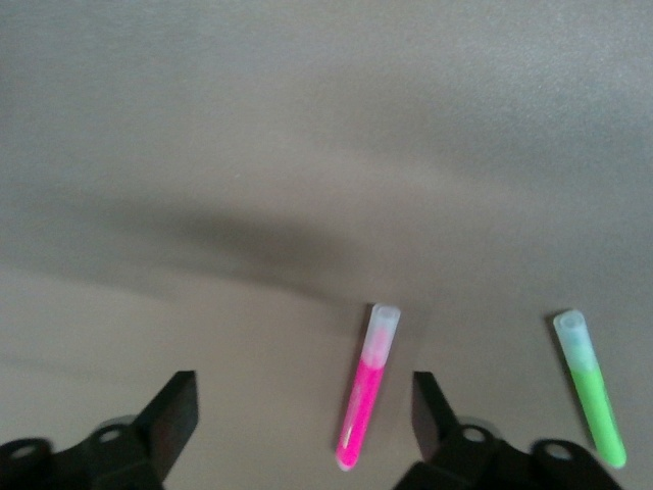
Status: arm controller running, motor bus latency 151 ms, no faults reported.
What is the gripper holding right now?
Nothing, it's empty
For this image, determine the depth of the surface at (415,358). (in cm) No need to be exact. Leave out the unit.
23
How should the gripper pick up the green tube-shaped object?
Grip gently across its narrow middle
Of the surface at (355,159) and the pink marker located at (365,393), which is a longer way from the camera?
pink marker located at (365,393)
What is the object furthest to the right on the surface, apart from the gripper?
A green tube with a pale, clear end
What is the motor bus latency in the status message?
The motor bus latency is 151 ms.
How far into the scene is the surface at (120,160), counting from the camera in cm? No need to be exact. Leave out the unit.
19
